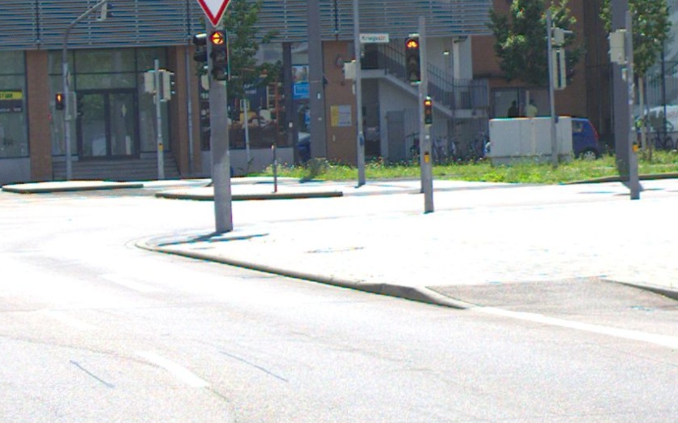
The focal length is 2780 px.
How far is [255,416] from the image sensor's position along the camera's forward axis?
1544 centimetres

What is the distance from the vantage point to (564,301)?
1010 inches

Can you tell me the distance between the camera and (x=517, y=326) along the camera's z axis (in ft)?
74.5

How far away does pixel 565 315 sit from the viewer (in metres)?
24.1

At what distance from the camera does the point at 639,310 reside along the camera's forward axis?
24739mm

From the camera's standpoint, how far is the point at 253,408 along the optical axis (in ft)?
52.4

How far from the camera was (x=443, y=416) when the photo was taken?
15.3 m

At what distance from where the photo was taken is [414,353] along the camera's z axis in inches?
785

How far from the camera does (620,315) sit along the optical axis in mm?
23905
